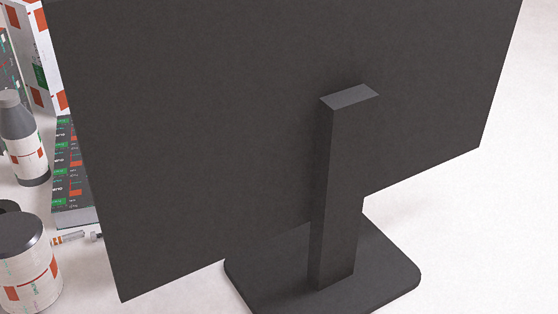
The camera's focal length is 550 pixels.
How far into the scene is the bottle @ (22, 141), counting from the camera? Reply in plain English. Estimated at 80.1 centimeters.
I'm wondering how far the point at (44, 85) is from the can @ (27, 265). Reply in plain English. Around 43.4 centimeters, point to point.
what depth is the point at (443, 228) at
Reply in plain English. 79.3 centimeters.
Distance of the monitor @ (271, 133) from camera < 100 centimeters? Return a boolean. True
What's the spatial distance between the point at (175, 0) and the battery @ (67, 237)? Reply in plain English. Estimated: 46.9 centimeters.
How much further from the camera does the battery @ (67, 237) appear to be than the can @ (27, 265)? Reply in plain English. 13.6 centimeters.
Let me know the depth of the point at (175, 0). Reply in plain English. About 40.6 centimeters.
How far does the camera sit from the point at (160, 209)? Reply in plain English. Roughly 51.1 centimeters from the viewpoint.
